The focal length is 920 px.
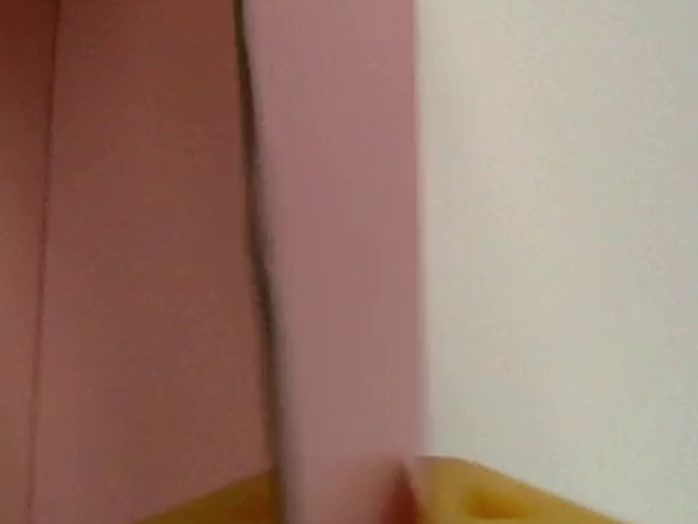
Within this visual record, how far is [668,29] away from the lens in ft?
1.198

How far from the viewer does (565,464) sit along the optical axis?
0.975 ft

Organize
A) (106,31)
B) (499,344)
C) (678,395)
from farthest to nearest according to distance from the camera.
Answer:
(678,395) → (499,344) → (106,31)

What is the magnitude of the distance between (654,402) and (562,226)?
80 millimetres

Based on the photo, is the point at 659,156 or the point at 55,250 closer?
the point at 55,250

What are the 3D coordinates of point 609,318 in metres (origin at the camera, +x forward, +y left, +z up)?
(0.320, -0.090, -0.019)

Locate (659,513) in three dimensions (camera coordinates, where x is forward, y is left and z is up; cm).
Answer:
(33.4, -11.0, -8.8)

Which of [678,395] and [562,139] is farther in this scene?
[678,395]

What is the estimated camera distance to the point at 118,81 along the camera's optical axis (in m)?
0.169

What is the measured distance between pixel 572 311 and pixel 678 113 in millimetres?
114

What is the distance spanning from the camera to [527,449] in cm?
28.4

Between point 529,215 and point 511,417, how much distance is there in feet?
0.205

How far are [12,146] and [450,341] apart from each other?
0.134 m

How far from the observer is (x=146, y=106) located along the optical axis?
164 mm

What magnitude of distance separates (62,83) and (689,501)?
0.911 feet

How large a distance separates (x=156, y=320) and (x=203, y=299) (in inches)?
0.46

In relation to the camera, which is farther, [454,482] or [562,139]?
[562,139]

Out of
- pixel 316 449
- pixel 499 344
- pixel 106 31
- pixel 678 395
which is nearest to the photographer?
pixel 316 449

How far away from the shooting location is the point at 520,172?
29.0cm

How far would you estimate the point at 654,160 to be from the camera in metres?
0.348

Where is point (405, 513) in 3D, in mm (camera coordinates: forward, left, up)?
(87, -5, -23)

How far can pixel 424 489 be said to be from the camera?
0.290ft

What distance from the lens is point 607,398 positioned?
0.315m
